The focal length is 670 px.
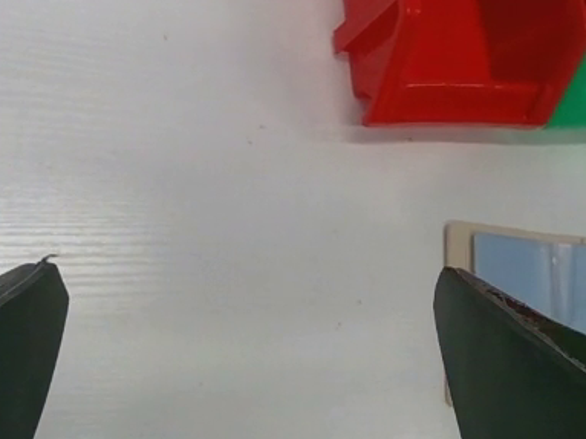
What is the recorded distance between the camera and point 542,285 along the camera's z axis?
0.41 metres

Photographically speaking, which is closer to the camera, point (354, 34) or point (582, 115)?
point (354, 34)

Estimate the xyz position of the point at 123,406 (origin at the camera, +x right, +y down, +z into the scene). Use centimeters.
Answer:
(-7.9, 8.6, 30.5)

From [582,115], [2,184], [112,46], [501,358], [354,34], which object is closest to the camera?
[501,358]

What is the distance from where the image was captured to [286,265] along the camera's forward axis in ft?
1.14

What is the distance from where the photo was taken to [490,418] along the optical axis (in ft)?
0.37

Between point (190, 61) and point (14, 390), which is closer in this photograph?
point (14, 390)

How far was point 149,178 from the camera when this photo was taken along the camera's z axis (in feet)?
1.08

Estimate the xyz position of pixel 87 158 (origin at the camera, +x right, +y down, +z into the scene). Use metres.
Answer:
(-0.100, -0.030, 0.318)

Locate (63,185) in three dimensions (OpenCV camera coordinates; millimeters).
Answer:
(-109, -16, 311)

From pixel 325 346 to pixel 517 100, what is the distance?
0.18m

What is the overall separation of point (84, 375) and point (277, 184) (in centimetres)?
13.6

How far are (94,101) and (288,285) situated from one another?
0.14 m

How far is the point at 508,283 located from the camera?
0.40 metres

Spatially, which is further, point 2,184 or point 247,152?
point 247,152

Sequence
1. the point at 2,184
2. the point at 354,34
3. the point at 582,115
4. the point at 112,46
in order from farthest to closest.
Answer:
1. the point at 582,115
2. the point at 354,34
3. the point at 112,46
4. the point at 2,184

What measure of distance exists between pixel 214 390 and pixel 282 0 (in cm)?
21.6

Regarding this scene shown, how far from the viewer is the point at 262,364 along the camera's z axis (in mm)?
334

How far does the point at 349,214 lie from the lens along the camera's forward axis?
1.205 feet

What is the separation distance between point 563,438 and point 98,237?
0.26 m

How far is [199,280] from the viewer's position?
329 mm

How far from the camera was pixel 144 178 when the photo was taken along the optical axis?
1.073ft

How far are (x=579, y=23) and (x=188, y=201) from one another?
22.9cm
